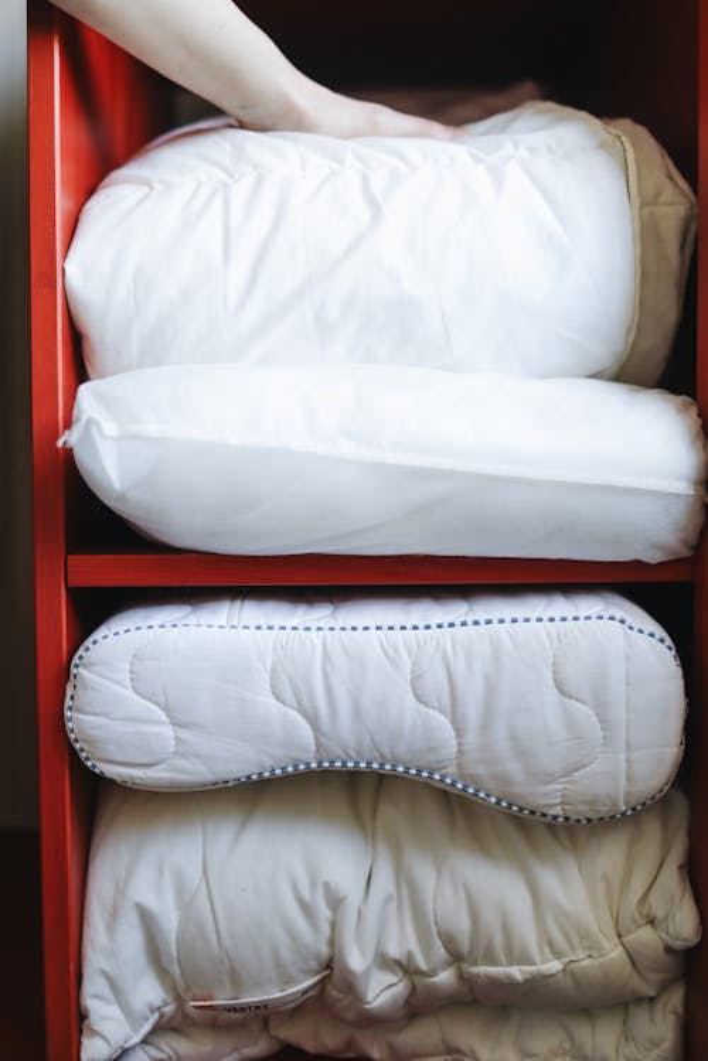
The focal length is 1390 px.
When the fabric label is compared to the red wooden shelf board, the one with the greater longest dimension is the red wooden shelf board.
